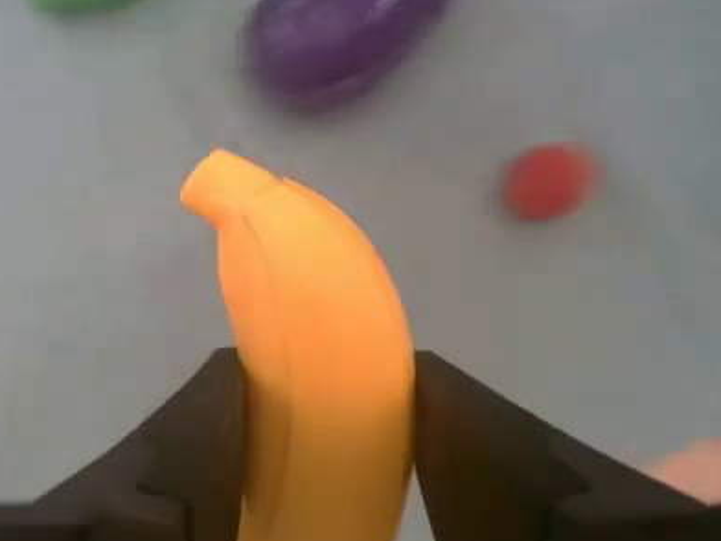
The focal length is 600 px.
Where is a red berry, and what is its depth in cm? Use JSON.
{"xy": [550, 181], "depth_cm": 17.2}
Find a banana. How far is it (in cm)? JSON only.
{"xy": [313, 306], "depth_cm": 9.8}
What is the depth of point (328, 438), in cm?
9.6
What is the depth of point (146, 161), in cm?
18.3
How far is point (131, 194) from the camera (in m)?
0.182
